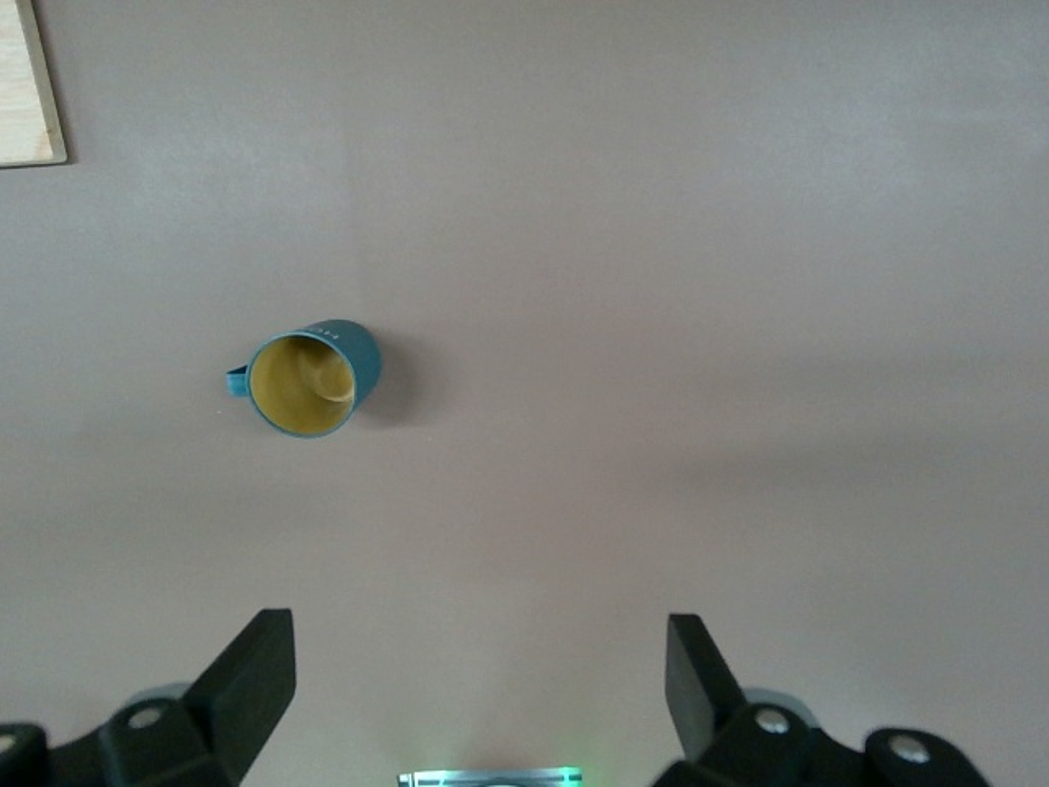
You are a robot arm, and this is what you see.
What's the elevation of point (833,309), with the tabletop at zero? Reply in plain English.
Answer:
It's 0.000 m up.
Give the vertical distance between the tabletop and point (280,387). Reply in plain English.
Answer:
Its height is 0.056 m.
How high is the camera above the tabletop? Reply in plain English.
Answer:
The camera is at 0.552 m.
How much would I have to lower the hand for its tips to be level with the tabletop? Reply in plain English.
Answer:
I'd estimate 0.408 m.
